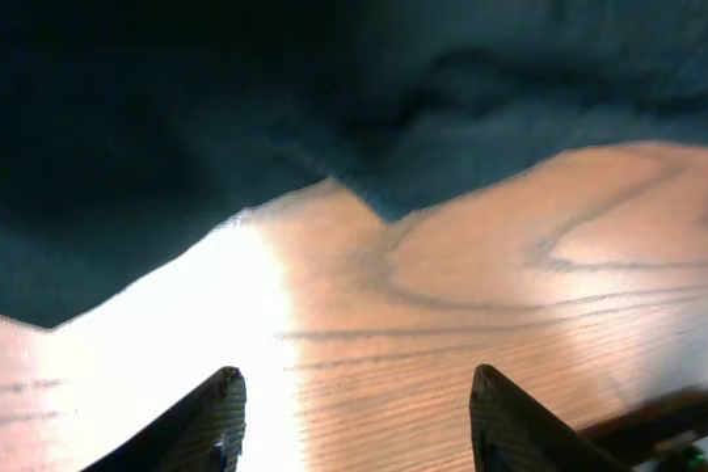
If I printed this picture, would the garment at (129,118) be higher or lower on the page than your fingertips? higher
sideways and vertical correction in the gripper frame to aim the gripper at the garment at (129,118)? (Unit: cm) left: 6.5 cm; up: 4.8 cm
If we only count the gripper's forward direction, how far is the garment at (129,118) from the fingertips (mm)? 58 mm
